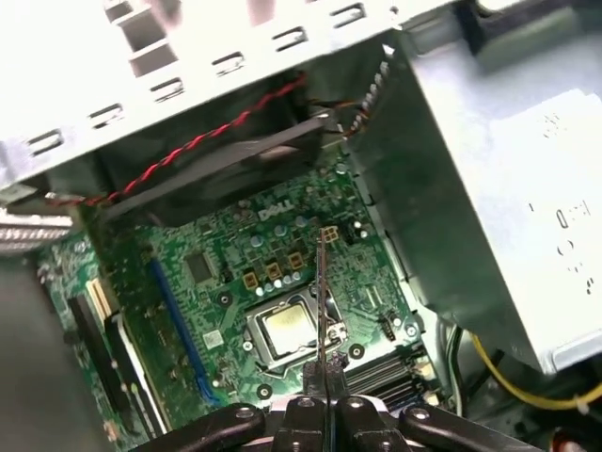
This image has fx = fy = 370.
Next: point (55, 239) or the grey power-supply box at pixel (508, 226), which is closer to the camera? The grey power-supply box at pixel (508, 226).
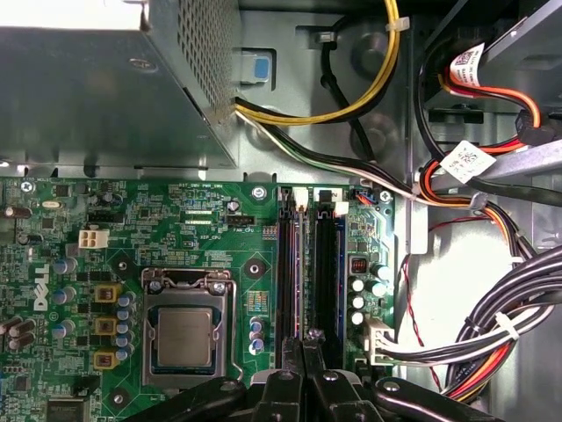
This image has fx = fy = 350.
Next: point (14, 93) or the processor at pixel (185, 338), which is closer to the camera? Point (14, 93).
